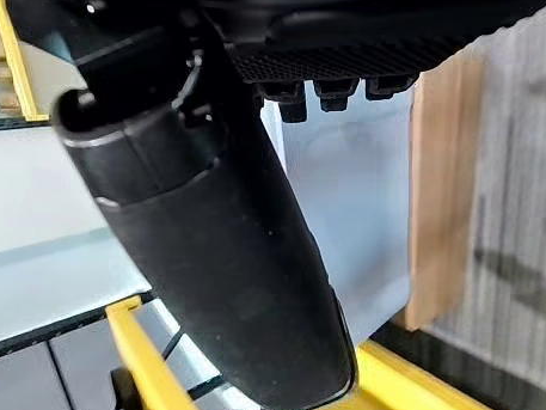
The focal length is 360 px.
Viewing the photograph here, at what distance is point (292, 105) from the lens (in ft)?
0.456

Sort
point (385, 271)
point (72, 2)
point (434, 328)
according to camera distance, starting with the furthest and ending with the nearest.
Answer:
point (434, 328) → point (385, 271) → point (72, 2)

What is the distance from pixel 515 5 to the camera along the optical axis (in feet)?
0.168

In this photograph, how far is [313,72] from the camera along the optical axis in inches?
3.10

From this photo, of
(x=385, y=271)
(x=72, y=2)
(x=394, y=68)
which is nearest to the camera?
(x=72, y=2)

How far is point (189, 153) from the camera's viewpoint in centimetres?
6.2

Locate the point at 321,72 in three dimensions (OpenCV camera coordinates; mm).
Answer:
(11, -29, 79)

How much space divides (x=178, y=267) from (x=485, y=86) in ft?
2.390

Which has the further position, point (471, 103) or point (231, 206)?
point (471, 103)

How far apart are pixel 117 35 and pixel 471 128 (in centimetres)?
72.0

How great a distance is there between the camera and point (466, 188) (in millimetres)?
682

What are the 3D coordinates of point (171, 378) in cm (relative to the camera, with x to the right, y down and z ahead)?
(-21.8, 37.3, 78.9)

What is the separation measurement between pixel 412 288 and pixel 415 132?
0.279 m

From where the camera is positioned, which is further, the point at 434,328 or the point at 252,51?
the point at 434,328

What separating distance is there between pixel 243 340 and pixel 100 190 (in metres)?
0.043

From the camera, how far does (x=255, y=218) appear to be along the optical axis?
0.231 feet

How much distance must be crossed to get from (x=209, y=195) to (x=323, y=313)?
1.70 inches

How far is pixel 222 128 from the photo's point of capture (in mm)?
64

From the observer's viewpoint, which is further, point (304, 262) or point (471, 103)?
point (471, 103)

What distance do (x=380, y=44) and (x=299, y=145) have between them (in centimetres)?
36.1

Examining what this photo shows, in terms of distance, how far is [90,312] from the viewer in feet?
3.608

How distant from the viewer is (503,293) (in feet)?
2.241

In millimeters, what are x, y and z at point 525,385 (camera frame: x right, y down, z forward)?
(499, 358, 680)
